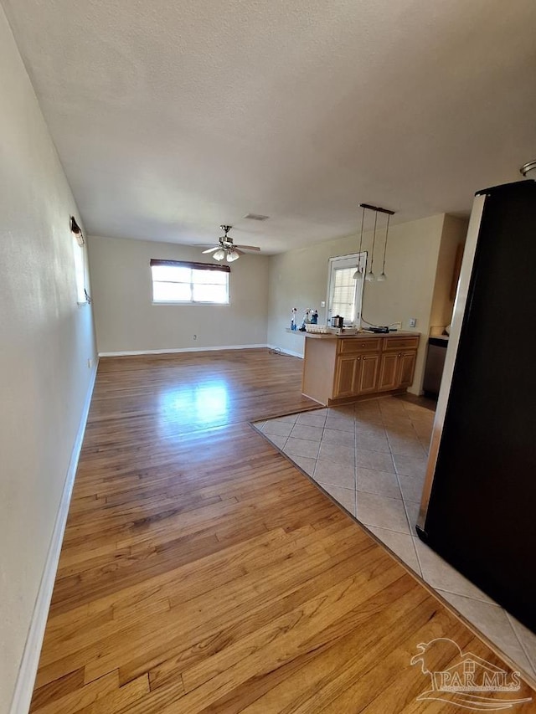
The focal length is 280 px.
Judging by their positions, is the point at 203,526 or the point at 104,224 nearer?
the point at 203,526

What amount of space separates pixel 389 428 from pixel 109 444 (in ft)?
9.35

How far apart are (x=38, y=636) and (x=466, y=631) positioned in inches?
68.1

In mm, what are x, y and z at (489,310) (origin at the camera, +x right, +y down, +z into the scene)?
(1017, -215, 1306)

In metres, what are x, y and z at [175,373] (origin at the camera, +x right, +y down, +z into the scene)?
(-1.65, 0.30, 5.06)

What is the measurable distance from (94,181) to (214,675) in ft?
13.0

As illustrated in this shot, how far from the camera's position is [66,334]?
237cm

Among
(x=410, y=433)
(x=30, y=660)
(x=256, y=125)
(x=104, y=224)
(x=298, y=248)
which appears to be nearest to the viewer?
(x=30, y=660)

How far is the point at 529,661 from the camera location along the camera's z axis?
1.12 metres

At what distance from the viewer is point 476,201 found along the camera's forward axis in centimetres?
135

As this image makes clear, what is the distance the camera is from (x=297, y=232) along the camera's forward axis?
4.95m

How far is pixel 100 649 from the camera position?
1099mm

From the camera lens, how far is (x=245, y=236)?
5418 millimetres

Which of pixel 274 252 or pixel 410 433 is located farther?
pixel 274 252

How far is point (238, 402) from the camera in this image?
3.79 metres

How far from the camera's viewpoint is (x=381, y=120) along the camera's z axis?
1844mm

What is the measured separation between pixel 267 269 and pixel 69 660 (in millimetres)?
7470

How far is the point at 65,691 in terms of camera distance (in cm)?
98

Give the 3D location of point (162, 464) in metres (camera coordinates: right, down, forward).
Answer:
(-0.87, 0.88, 2.33)

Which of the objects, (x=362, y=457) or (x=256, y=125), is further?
(x=362, y=457)

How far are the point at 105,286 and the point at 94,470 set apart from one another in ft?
16.1

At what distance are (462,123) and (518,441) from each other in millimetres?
2001

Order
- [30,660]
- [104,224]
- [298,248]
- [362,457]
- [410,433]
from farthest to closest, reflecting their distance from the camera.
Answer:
[298,248], [104,224], [410,433], [362,457], [30,660]
